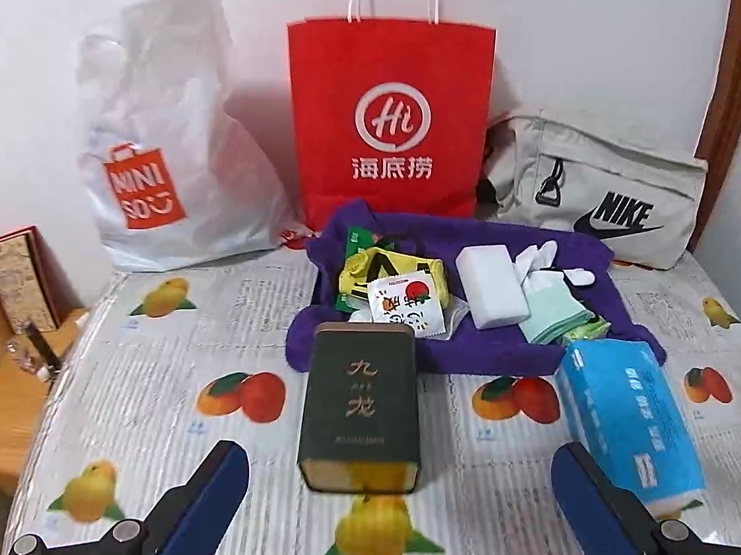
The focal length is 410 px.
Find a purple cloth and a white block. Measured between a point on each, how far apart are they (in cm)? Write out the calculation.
Purple cloth: at (474, 351), depth ≈ 34.8 cm
White block: at (485, 271), depth ≈ 39.1 cm
Offset in the image plane ≈ 7.9 cm
Depth offset = 39.1 − 34.8 = 4.3 cm
Straight-line distance = √(offset in the image plane² + depth offset²) = √(7.9² + 4.3²) = 9.0 cm
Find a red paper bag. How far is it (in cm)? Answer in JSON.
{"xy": [390, 99], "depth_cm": 39.5}
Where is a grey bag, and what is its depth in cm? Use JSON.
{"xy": [562, 173], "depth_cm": 45.8}
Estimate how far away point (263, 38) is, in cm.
40.7
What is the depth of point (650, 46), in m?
0.435
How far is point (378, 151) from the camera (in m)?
0.442
